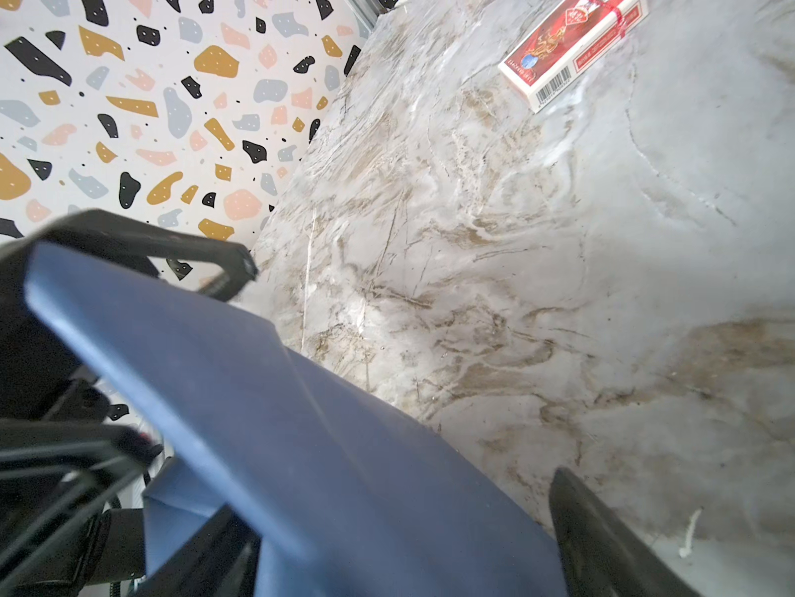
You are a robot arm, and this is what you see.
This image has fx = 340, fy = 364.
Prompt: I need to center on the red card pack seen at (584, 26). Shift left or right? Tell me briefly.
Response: Hmm, right.

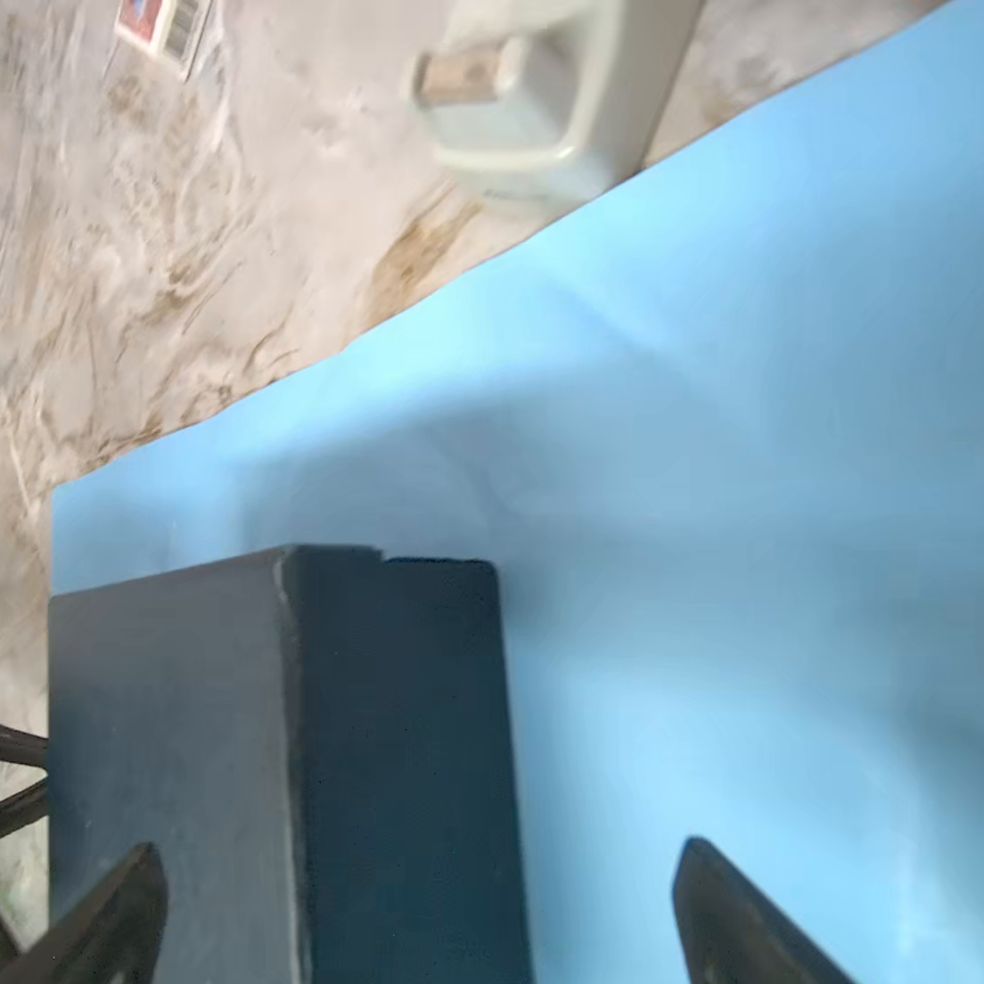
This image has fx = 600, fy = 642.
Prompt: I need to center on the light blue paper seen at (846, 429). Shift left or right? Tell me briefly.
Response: Hmm, right.

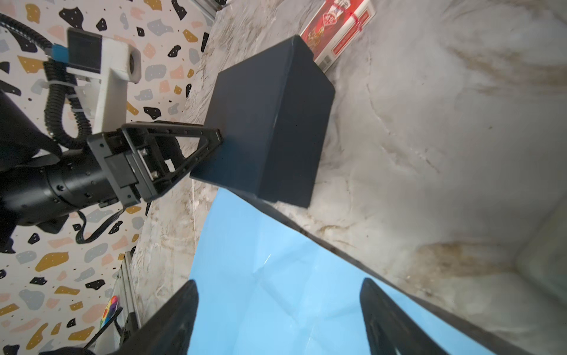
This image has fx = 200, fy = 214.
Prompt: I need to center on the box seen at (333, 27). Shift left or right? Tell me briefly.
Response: Hmm, right.

